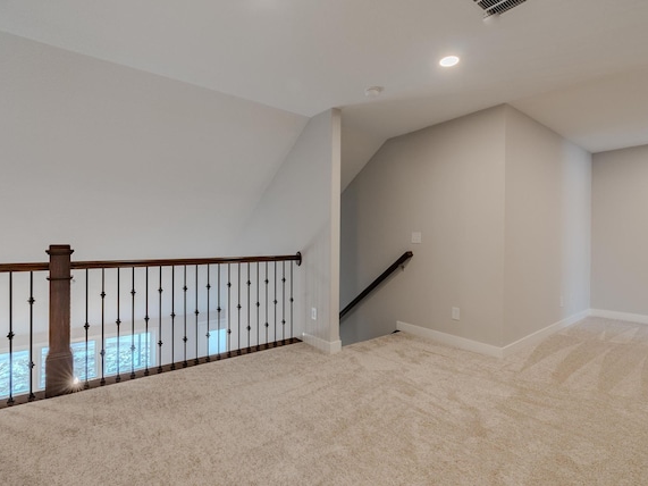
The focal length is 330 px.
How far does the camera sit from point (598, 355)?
9.93ft

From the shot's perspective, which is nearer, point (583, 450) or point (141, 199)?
point (583, 450)

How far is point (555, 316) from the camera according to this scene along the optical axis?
12.5 ft

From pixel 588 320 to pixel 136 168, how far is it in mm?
5782

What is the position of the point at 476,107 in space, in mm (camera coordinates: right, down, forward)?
(1433, -1276, 3094)

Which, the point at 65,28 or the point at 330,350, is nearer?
the point at 65,28

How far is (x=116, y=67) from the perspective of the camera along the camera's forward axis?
8.57 feet

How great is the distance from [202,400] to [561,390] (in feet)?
8.39

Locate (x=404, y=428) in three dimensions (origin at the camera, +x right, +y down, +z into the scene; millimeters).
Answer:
(468, 1075, 1915)

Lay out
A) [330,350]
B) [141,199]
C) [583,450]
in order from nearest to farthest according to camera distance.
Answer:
[583,450]
[330,350]
[141,199]

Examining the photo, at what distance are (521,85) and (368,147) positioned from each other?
5.93ft

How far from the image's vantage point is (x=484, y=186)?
3.14 metres

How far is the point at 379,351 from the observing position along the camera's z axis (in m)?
3.22

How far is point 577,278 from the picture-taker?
4269 mm

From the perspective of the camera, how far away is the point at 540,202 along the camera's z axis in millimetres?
3500

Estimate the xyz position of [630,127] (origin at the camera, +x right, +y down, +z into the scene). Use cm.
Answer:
(334, -125, 354)

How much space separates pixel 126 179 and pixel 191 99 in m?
1.21

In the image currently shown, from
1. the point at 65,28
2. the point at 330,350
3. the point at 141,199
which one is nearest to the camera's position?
the point at 65,28

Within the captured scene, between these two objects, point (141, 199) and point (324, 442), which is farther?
point (141, 199)

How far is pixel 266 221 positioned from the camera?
14.6ft

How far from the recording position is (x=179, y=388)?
2.47 meters

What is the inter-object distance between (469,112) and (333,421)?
2997 millimetres

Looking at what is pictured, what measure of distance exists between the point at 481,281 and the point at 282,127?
8.53 ft
